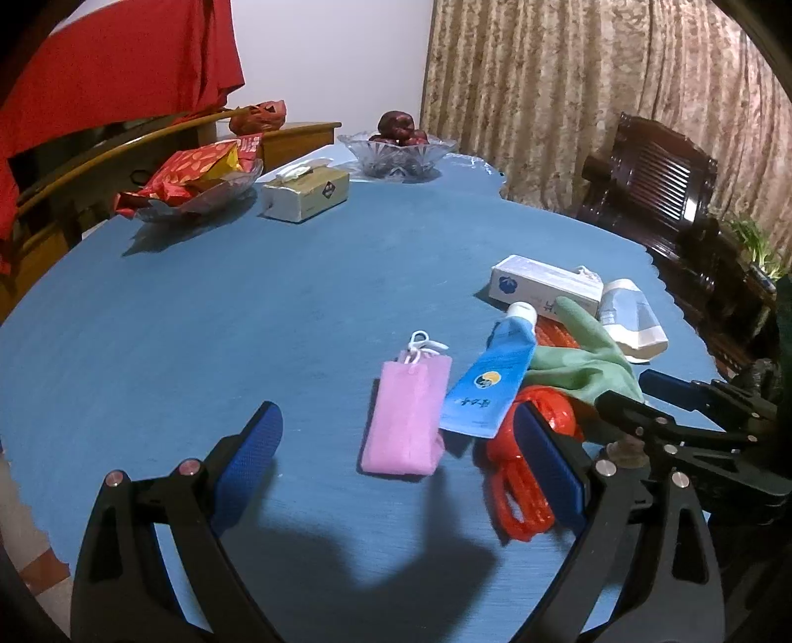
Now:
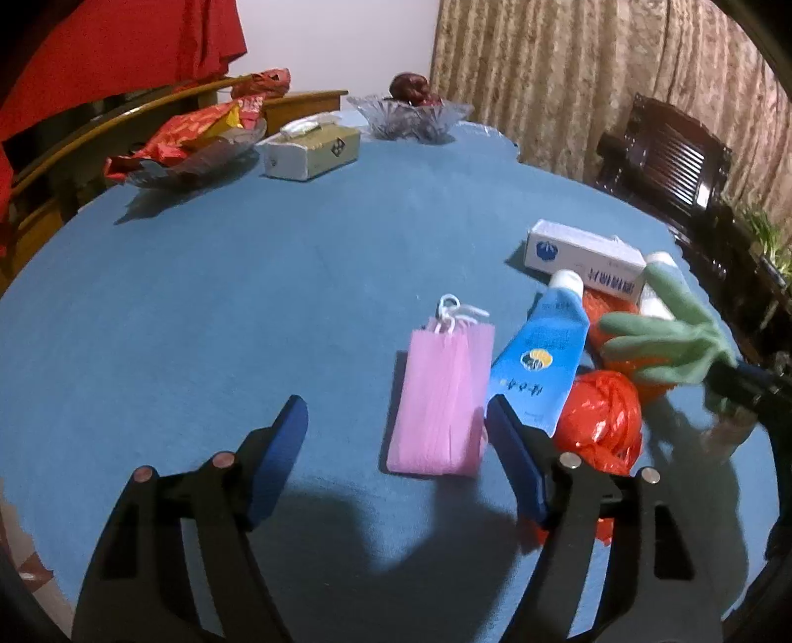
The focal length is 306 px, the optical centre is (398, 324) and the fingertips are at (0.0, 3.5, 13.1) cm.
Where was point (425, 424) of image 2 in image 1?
[391, 435]
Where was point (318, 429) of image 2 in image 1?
[299, 438]
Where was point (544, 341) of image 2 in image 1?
[496, 363]
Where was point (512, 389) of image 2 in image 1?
[466, 404]
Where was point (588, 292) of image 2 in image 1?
[542, 320]
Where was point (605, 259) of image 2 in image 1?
[558, 292]
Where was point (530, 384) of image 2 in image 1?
[480, 399]
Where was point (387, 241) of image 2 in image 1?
[368, 281]
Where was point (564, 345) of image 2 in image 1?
[512, 365]
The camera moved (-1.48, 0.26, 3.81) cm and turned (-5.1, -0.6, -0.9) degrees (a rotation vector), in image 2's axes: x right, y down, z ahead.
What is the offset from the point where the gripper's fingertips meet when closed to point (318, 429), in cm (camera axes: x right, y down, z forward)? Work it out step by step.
Same point in image 1: (299, 438)
Lens distortion: too large to triangulate
Estimated depth ≈ 13.7 cm
Right of the camera ≈ -3.9 cm
Down from the camera ≈ 5.0 cm
From the fingertips = (right, down, depth) - fingertips = (-3.9, 5.0, 13.7) - (0.0, 3.5, 13.1) = (-3.9, 1.5, 0.6) cm
Between the fingers? maybe
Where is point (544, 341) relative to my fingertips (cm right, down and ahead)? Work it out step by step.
Same point in image 1: (496, 363)
Lens distortion: too large to triangulate
Estimated depth ≈ 15.7 cm
Right of the camera ≈ 8.2 cm
Down from the camera ≈ 0.9 cm
From the fingertips = (right, down, depth) - fingertips = (8.2, 0.9, 15.7) - (0.0, 3.5, 13.1) = (8.2, -2.6, 2.6) cm
Between the fingers? no
